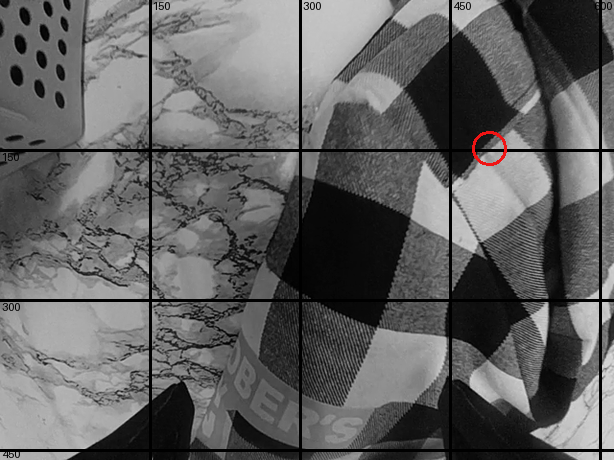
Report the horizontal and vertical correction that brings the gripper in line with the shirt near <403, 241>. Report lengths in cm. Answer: 2.7 centimeters right, 4.4 centimeters up
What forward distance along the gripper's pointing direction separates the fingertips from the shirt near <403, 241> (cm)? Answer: about 2.8 centimeters
